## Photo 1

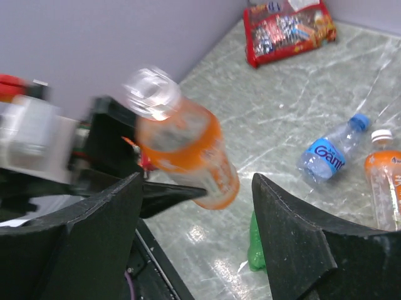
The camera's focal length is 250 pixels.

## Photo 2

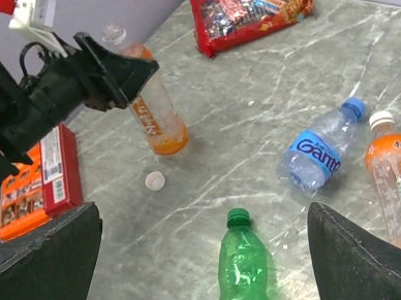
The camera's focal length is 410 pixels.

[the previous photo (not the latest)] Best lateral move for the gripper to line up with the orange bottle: right.
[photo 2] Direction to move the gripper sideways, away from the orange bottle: left.
